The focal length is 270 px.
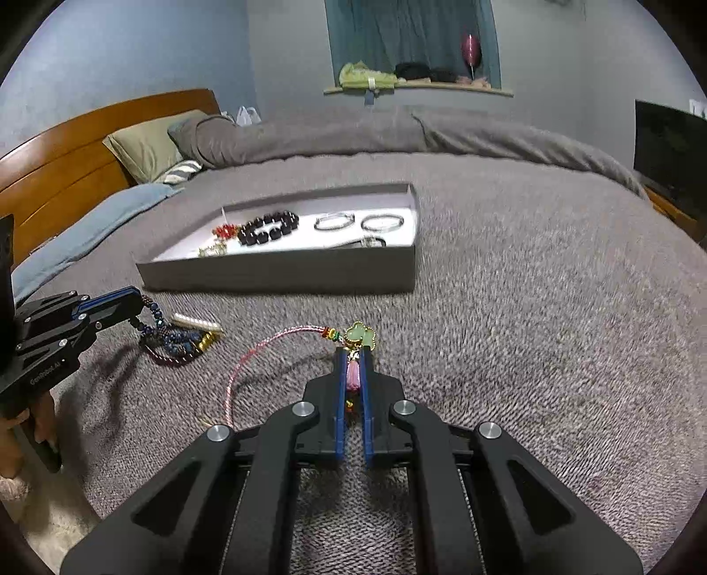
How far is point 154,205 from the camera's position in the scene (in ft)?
2.275

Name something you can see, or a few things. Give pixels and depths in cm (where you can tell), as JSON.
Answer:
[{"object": "wooden headboard", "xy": [66, 151]}, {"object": "pink cord bracelet", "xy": [256, 351]}, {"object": "grey knit blanket", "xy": [508, 332], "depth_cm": 13.8}, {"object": "pearl hair clip", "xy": [196, 322], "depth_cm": 17.5}, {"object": "green clover charm", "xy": [361, 335], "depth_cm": 13.1}, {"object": "grey tray", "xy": [283, 273], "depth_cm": 19.6}]

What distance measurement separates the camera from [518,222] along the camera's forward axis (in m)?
0.264

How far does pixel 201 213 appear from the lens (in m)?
0.485

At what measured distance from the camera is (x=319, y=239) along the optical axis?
11.50 inches

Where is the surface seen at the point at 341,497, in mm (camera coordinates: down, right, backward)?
(93, -3, -97)

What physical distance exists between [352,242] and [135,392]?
233 mm

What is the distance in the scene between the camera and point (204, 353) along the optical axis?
0.159 metres

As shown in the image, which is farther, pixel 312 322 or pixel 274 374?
pixel 312 322

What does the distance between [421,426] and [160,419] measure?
6.14 inches

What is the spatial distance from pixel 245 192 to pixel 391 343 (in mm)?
543

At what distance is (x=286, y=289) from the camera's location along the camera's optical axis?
205 mm

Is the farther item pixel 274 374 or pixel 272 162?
pixel 272 162

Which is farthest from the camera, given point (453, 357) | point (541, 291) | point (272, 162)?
point (272, 162)

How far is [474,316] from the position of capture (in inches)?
6.08

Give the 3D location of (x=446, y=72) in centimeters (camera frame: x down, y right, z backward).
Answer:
(-204.9, 91.5, -182.0)

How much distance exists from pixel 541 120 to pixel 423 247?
98.45 inches

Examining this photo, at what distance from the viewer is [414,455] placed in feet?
0.207
